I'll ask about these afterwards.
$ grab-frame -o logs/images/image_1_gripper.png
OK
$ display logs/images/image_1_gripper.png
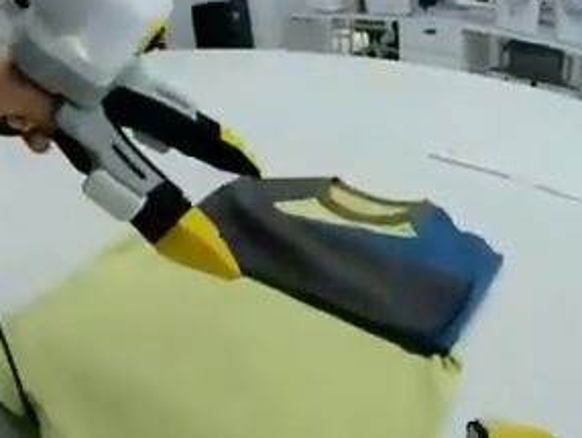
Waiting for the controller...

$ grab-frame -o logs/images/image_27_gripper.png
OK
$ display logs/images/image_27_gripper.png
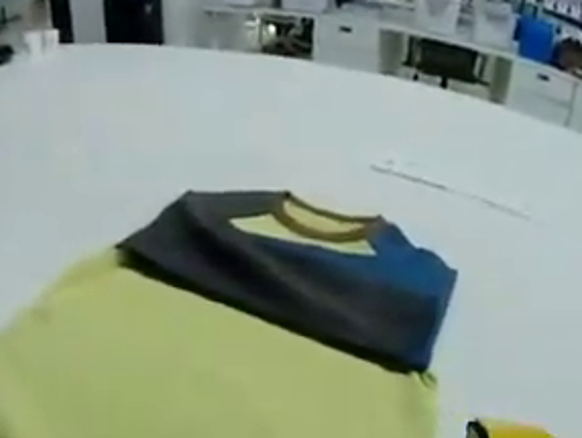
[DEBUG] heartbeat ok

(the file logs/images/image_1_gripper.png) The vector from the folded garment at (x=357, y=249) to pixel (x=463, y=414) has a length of 0.192 m.
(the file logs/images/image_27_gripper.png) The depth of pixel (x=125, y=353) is 0.319 m.
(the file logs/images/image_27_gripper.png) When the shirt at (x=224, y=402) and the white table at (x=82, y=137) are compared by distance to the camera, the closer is the shirt.
